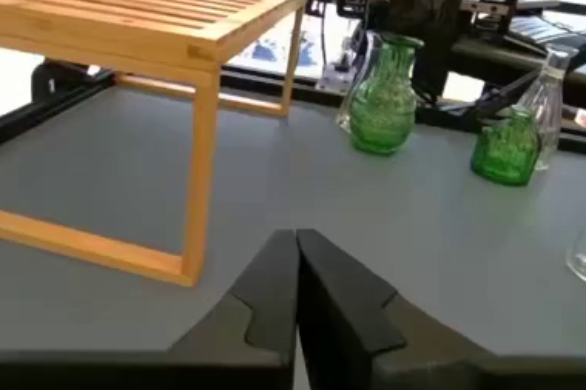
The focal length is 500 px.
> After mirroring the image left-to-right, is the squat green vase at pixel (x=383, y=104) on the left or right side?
left
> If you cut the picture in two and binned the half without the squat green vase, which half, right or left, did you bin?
left
